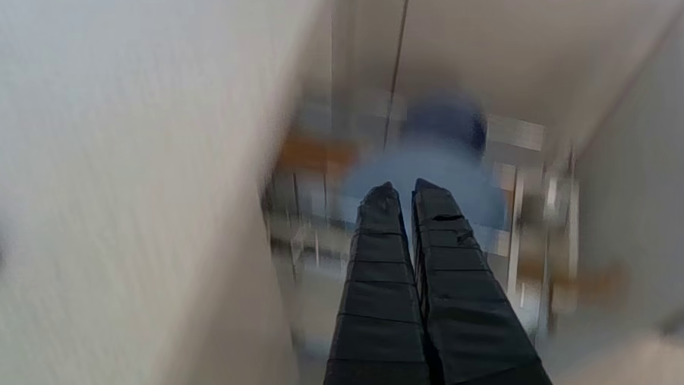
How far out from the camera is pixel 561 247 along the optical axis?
58.0 cm

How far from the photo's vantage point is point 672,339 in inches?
39.38

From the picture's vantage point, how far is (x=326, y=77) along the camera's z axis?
0.712 m

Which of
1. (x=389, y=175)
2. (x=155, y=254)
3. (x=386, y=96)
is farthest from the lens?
(x=386, y=96)

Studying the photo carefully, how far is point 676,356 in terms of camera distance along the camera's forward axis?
97.6cm

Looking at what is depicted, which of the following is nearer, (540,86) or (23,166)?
(23,166)

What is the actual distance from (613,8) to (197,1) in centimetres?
48.3

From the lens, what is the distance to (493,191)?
21.33 inches

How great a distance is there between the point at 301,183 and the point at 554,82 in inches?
14.99

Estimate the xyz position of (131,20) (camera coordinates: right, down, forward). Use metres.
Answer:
(-0.148, -0.121, 0.359)

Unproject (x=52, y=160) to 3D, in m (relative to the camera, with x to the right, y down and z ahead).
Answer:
(-0.173, -0.019, 0.301)

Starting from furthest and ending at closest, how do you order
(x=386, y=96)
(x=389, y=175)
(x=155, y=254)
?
(x=386, y=96)
(x=389, y=175)
(x=155, y=254)

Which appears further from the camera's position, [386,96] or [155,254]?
[386,96]

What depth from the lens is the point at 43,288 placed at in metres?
0.267

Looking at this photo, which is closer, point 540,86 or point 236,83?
point 236,83

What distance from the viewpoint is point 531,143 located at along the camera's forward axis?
2.634 feet

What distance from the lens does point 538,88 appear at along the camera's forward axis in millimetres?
712

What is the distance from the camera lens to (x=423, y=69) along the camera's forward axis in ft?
2.447

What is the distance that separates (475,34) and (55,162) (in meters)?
0.544

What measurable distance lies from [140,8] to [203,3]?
44mm

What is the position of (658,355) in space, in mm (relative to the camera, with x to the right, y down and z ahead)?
(653, 335, 978)

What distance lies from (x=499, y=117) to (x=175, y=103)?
1.910 feet

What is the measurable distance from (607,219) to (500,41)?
276mm
